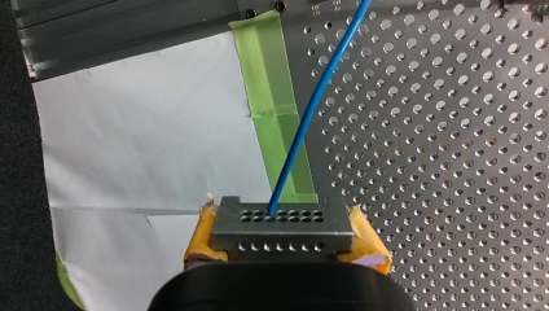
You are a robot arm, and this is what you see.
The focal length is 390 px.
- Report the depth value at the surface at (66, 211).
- 557 mm.
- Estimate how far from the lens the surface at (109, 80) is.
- 449 mm.
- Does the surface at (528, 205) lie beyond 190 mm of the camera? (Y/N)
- Y.
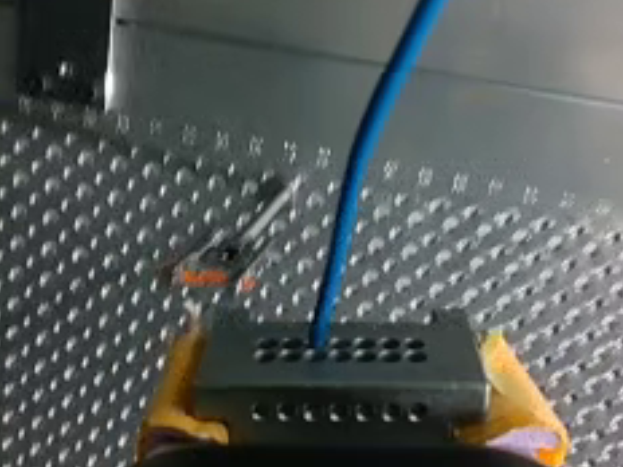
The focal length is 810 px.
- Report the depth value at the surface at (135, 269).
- 501 mm.
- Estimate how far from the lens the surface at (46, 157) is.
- 491 mm.
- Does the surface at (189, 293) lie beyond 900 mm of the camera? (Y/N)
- N.
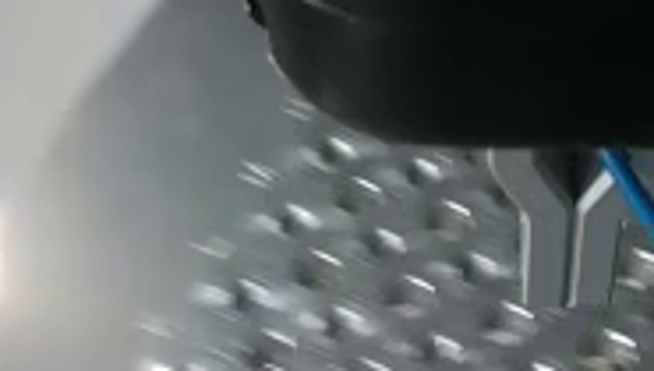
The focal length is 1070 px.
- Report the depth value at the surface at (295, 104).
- 244 mm.
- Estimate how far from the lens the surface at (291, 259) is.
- 218 mm.
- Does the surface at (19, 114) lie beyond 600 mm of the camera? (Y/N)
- N.
